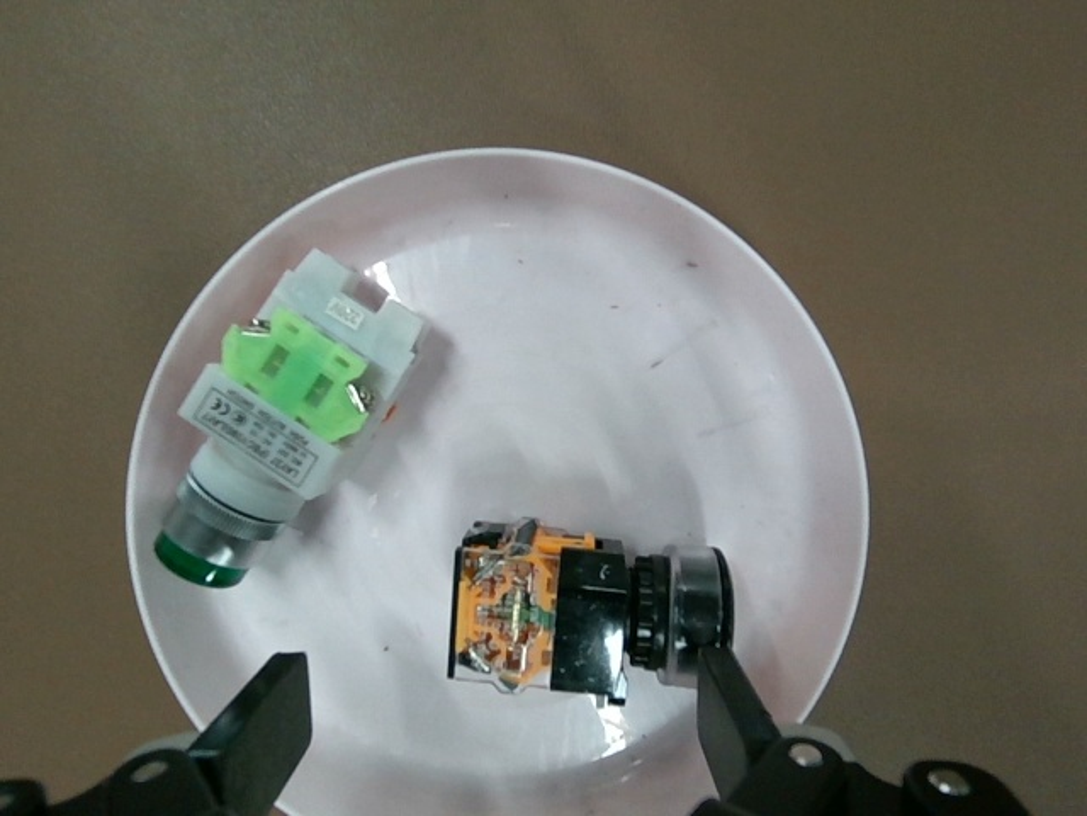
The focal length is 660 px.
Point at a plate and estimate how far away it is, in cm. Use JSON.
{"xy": [624, 381], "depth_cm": 17.7}
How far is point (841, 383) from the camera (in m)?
0.162
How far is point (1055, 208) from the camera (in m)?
0.174
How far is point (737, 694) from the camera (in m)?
0.126
